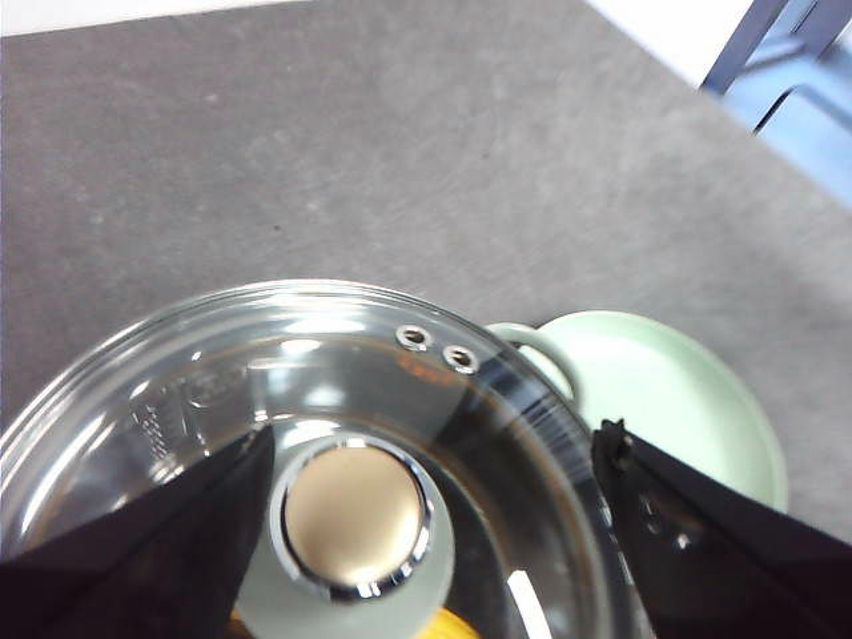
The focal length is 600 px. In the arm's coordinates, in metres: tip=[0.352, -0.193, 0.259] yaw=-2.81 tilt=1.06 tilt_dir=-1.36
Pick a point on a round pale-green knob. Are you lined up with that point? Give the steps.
Round pale-green knob: at (353, 517)
Where the gripper would land if lowered straight down: (398, 527)
Gap right in the picture ~ -0.013 m
Gap up in the picture ~ 0.002 m
Picture right, in the arm's axes = (cos(yaw), sin(yaw)) = (cos(-2.81), sin(-2.81)) = (-0.946, -0.326)
Picture up, in the arm's axes = (-sin(yaw), cos(yaw)) = (0.326, -0.946)
Move = gap right * picture right + gap up * picture up = -0.013 * (-0.946, -0.326) + 0.002 * (0.326, -0.946) = (0.013, 0.002) m
Target = tip + move = (0.352, -0.193) + (0.013, 0.002) = (0.365, -0.191) m
Distance to move = sqrt(0.013**2 + 0.002**2) = 0.013 m
Lined up (within 0.02 m)? 0.013 < 0.02, so yes
